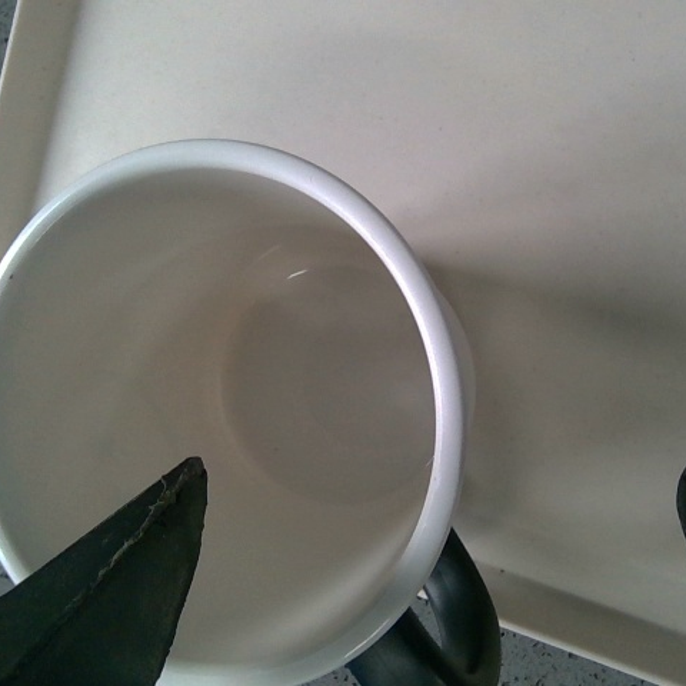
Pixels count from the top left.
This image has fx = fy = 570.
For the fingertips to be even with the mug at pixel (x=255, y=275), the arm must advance 8.9 cm.
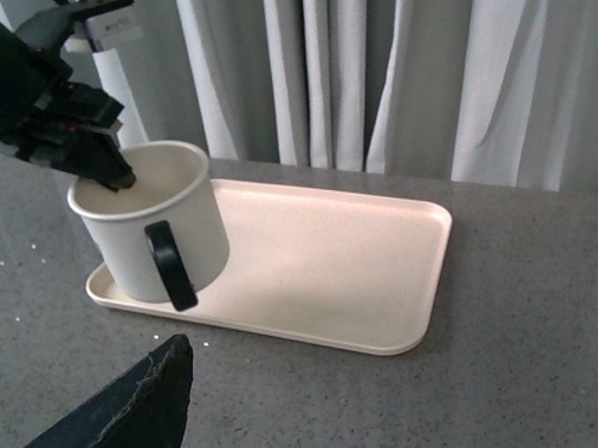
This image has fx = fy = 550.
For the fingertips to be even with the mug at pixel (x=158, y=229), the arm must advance 22.8 cm.
